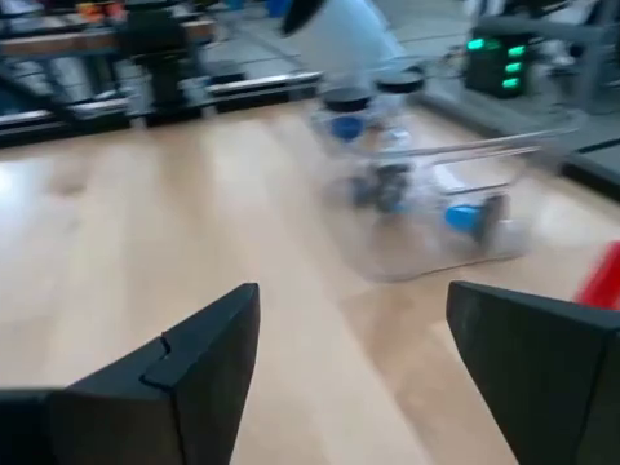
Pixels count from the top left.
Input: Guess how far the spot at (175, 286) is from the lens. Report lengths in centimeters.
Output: Approx. 32.4 centimeters
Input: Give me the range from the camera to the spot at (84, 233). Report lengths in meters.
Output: Approx. 0.399 meters
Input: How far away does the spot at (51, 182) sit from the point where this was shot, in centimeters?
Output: Approx. 49.9 centimeters
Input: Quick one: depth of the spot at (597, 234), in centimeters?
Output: Approx. 34.2 centimeters
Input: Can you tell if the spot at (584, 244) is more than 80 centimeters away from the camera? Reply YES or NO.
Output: NO
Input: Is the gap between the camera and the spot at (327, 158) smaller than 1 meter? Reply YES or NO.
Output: YES
